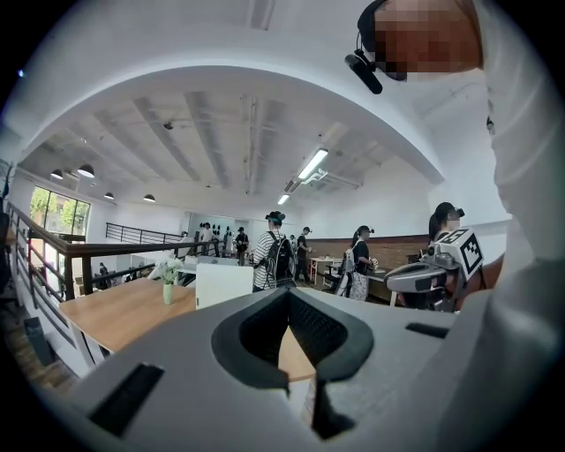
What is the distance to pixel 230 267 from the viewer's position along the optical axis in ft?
1.764

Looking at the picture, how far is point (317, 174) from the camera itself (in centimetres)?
298.3

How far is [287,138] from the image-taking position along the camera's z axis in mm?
2733

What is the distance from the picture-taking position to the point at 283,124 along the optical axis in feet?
7.702

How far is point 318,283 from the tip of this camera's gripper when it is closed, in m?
4.152

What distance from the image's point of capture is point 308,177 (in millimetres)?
3261

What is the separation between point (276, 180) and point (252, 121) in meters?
2.813

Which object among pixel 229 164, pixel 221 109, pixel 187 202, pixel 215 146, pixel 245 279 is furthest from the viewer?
pixel 187 202

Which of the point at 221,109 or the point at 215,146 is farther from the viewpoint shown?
the point at 215,146

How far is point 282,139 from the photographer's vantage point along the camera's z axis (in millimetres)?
2786

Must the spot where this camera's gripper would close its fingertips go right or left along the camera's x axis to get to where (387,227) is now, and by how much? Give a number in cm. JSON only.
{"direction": "right", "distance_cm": 218.7}

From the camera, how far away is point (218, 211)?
562.2cm

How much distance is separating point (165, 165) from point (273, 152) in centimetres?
463.9

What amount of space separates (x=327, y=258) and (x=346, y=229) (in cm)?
107.1

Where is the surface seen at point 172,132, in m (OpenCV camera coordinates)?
(-3.136, -2.528, 2.634)

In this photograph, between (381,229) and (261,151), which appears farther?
(261,151)

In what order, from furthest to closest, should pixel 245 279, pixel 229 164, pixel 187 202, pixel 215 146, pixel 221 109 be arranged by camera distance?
pixel 187 202
pixel 229 164
pixel 215 146
pixel 221 109
pixel 245 279

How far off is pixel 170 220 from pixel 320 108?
699.7cm

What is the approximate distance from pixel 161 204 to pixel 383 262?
8454 mm

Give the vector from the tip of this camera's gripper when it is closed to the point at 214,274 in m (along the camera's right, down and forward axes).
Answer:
(-0.307, 0.167, 0.395)

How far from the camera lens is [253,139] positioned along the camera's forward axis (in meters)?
2.729

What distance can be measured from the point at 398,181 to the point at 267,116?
115.95 inches

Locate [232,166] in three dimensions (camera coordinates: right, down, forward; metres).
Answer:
(-1.847, -2.011, 4.343)

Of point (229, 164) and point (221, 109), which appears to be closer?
point (221, 109)

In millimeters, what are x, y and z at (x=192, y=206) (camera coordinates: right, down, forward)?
(-4170, -768, 5338)

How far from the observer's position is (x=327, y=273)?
3450mm

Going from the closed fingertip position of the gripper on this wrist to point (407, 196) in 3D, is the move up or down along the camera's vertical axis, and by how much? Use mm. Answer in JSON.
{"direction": "up", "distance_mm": 568}
